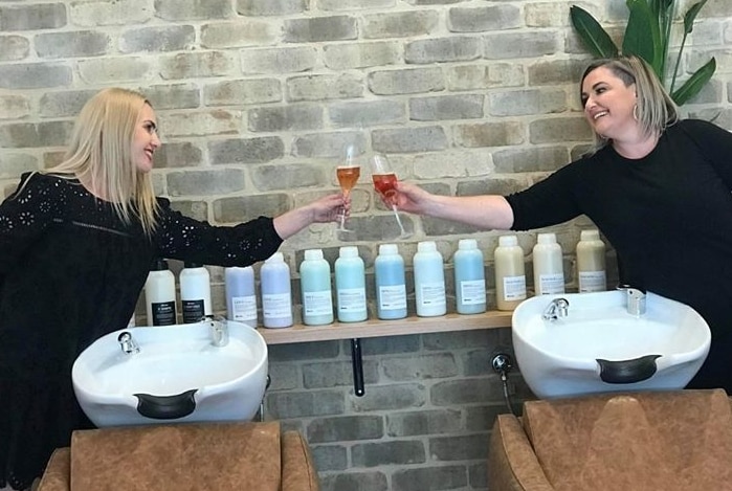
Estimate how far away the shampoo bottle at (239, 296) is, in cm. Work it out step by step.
Opposite edges: (248, 266), (253, 327)
Real size ≈ 15.9 cm
Size in pixels = √((253 − 248)² + (327 − 266)²) = 61 px
Focal length ≈ 810 px
Depth = focal length × real size / size in pixels = 810 × 15.9 / 61 = 211.1 cm
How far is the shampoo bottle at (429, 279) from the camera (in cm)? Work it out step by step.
Opposite edges: (426, 241), (432, 317)
Real size ≈ 19.9 cm
Size in pixels = √((432 − 426)² + (317 − 241)²) = 76 px
Depth = focal length × real size / size in pixels = 810 × 19.9 / 76 = 212.1 cm
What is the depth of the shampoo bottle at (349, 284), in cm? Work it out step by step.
Opposite edges: (348, 246), (352, 322)
Real size ≈ 19.9 cm
Size in pixels = √((352 − 348)² + (322 − 246)²) = 76 px
Depth = focal length × real size / size in pixels = 810 × 19.9 / 76 = 212.1 cm
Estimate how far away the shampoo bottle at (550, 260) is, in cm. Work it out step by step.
Opposite edges: (545, 233), (550, 294)
Real size ≈ 16.4 cm
Size in pixels = √((550 − 545)² + (294 − 233)²) = 61 px
Depth = focal length × real size / size in pixels = 810 × 16.4 / 61 = 217.8 cm
